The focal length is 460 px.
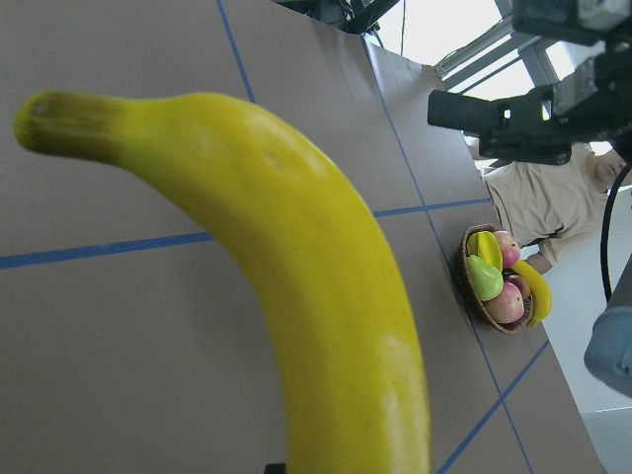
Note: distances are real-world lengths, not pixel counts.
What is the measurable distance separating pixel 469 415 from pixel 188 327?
21.57 inches

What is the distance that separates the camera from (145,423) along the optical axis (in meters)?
0.391

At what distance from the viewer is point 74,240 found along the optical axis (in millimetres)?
401

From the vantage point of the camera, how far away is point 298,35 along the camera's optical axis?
0.807 metres

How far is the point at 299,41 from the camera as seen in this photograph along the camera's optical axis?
802mm

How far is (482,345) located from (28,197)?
810 millimetres

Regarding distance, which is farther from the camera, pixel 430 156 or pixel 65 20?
pixel 430 156

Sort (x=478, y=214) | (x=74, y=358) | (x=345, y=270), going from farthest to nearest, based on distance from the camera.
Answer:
(x=478, y=214) → (x=74, y=358) → (x=345, y=270)

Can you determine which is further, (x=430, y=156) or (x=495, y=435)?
(x=430, y=156)

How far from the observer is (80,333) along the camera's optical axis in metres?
0.378

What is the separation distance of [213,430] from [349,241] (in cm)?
37.6

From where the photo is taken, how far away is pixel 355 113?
33.91 inches

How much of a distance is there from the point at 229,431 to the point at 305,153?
1.285 ft

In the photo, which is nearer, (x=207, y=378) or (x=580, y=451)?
(x=207, y=378)

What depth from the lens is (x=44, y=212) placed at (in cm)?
39.2

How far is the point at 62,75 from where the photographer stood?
17.65 inches

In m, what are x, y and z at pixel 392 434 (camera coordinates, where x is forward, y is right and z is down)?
(0.116, 0.019, 0.050)

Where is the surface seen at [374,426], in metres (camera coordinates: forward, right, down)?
(0.116, 0.015, 0.047)

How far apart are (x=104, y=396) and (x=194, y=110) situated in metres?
0.332

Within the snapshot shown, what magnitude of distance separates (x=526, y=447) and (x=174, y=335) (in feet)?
2.535

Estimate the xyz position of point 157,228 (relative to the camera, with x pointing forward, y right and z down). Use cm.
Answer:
(46.6, -16.1, -1.1)

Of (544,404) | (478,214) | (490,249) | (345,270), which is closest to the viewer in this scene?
(345,270)

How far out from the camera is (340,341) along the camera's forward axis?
0.118 meters
